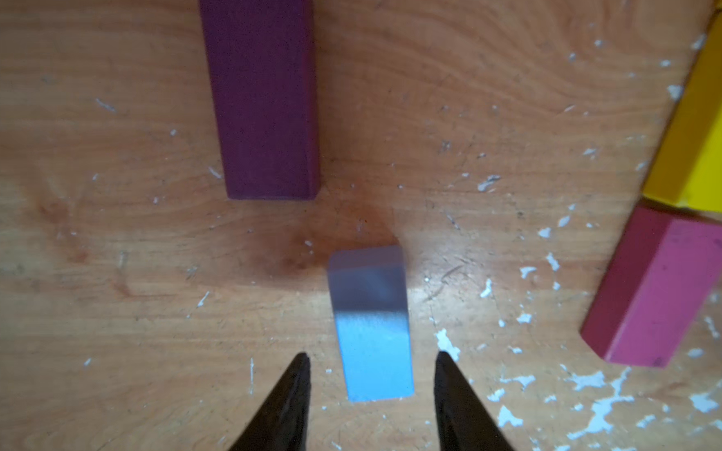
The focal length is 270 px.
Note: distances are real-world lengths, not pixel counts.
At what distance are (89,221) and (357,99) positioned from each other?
4.36 inches

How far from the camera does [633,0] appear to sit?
80 mm

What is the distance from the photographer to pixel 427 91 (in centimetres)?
9.1

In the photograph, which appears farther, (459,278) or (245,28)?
(459,278)

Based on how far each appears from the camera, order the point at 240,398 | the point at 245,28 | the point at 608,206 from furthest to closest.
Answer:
the point at 240,398 → the point at 608,206 → the point at 245,28

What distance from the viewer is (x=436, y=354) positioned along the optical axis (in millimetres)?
129

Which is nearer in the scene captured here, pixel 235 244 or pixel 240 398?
pixel 235 244

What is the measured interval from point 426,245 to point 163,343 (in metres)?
0.12

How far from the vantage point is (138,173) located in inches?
4.03

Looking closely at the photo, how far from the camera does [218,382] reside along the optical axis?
136 mm

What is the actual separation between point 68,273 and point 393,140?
0.14 m

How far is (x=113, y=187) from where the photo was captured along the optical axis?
0.342ft

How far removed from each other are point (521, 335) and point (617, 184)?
0.07 metres

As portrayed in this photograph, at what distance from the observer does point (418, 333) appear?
4.94 inches

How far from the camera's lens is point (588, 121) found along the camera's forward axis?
9.3cm

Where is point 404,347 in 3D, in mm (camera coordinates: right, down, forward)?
(16, 42, 103)

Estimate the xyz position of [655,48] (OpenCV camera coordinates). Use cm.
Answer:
(9.9, -5.5, 8.5)

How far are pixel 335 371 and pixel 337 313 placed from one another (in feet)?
0.16

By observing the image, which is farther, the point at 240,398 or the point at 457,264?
the point at 240,398

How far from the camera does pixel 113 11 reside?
8.5 cm

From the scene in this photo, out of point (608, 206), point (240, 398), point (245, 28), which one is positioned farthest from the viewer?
point (240, 398)

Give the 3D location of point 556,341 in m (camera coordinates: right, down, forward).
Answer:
(0.091, 0.050, 0.126)

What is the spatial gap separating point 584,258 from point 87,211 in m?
0.20
